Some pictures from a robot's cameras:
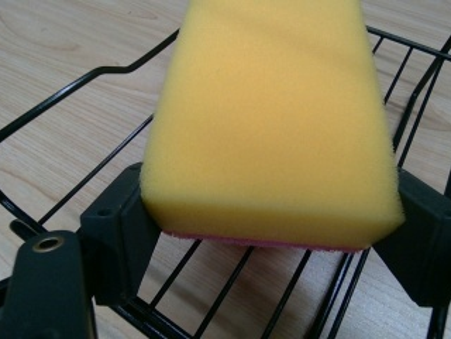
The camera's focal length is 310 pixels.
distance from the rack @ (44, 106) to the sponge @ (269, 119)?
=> Roughly 3.3 inches in a straight line.
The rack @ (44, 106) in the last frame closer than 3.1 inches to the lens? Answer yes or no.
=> No.
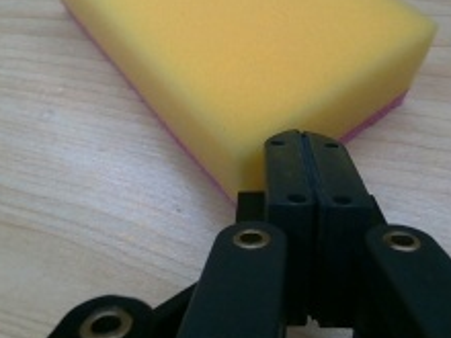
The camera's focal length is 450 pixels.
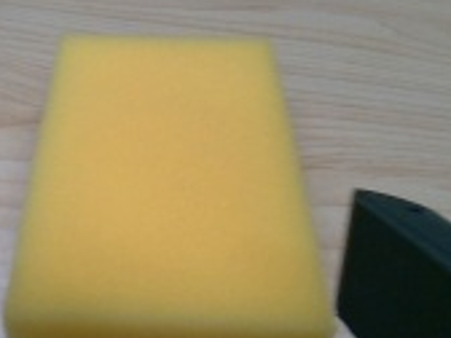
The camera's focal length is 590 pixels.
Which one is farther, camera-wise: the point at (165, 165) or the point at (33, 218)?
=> The point at (165, 165) sits farther back.
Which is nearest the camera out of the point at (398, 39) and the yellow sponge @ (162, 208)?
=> The yellow sponge @ (162, 208), it seems.
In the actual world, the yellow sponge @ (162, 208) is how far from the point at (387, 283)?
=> About 2.5 inches, straight-line.
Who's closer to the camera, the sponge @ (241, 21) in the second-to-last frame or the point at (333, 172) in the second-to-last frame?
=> The point at (333, 172) in the second-to-last frame is nearer the lens.
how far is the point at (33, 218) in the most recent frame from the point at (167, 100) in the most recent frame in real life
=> About 2.4 inches, straight-line.
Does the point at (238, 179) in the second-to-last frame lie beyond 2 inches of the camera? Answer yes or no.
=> Yes.
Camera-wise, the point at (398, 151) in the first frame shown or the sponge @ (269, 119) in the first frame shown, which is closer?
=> The sponge @ (269, 119) in the first frame shown sits closer.
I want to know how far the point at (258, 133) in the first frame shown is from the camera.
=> The point at (258, 133) in the first frame shown sits about 3.1 inches away.
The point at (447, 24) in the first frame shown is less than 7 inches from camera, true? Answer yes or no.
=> No.
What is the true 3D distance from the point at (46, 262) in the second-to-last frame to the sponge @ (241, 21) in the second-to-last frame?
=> About 3.1 inches apart.
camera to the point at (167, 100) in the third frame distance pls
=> 6.8 inches.
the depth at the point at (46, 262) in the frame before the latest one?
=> About 4.8 inches.
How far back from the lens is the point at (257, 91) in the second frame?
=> Maybe 3.7 inches.
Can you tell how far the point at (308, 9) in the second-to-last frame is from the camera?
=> 4.3 inches or so.
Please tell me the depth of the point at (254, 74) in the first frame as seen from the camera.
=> 3.5 inches from the camera.
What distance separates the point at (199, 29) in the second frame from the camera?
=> Roughly 4.1 inches from the viewpoint.
